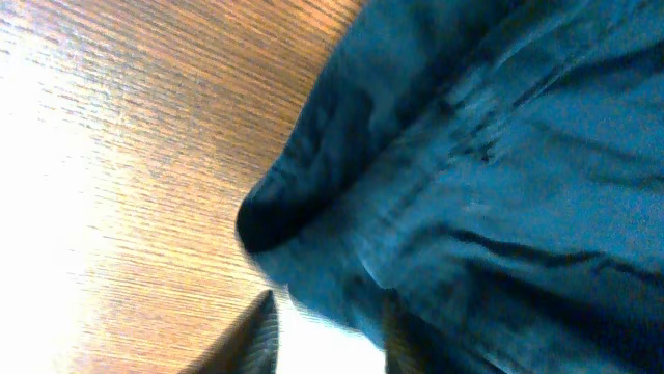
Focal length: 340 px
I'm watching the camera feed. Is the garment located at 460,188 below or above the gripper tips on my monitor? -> The garment located at 460,188 appears above the gripper tips in the image.
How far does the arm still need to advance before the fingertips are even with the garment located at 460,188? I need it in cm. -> I'd say 4.9 cm.
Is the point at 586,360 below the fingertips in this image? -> Yes.
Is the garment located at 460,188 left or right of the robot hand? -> Pretty sure it's right.
